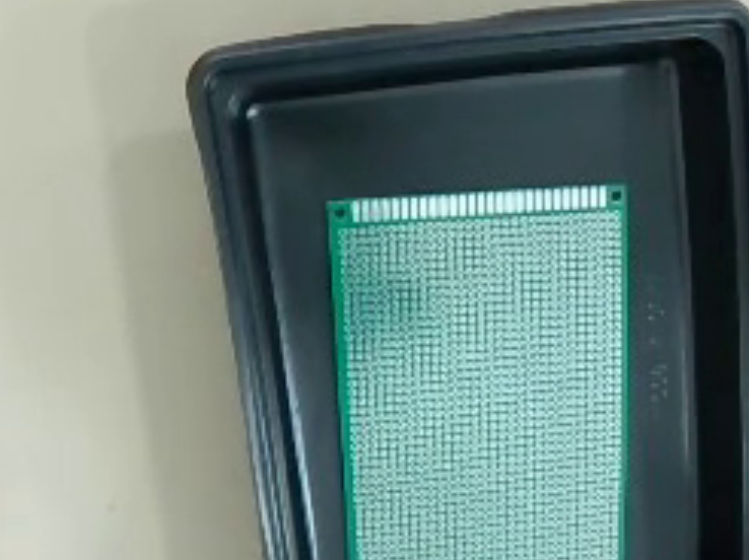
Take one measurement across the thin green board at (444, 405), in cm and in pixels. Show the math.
Actual size ~ 7.8 cm
Endpoints: (342, 412), (625, 394)
Size in pixels = sqrt((625 - 342)**2 + (412 - 394)**2) = 284 px
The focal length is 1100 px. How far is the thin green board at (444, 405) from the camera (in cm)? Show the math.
Distance = focal length * actual size / size in pixels = 1100 * 7.8 / 284 = 30.2 cm
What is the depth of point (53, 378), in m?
0.29
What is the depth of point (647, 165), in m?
0.28
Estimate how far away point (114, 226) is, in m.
0.28
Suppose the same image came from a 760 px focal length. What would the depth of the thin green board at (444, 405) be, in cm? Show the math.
Distance = focal length * actual size / size in pixels = 760 * 7.8 / 284 = 20.9 cm
